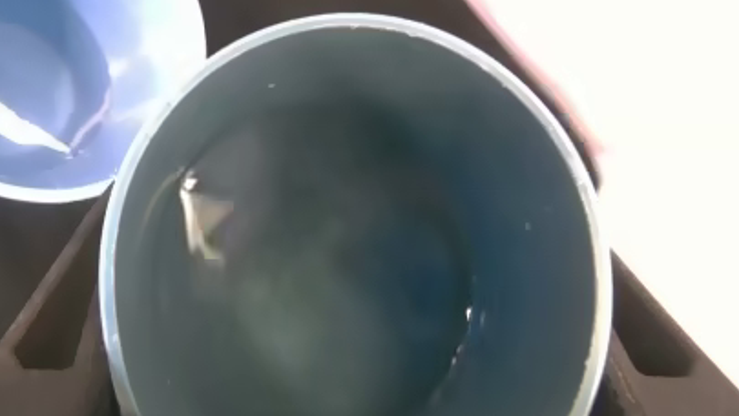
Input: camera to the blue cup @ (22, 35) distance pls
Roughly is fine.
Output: 20 centimeters.
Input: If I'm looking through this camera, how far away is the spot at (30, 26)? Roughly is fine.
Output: 20 centimeters.
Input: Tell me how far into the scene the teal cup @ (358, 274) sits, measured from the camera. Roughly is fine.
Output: 12 centimeters.
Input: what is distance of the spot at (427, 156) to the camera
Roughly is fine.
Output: 11 centimeters.
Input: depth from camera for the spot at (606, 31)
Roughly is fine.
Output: 38 centimeters.
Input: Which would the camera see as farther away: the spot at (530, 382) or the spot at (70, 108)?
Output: The spot at (70, 108).
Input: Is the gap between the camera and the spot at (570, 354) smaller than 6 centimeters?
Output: No.
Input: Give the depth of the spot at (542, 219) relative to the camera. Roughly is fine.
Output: 9 centimeters.
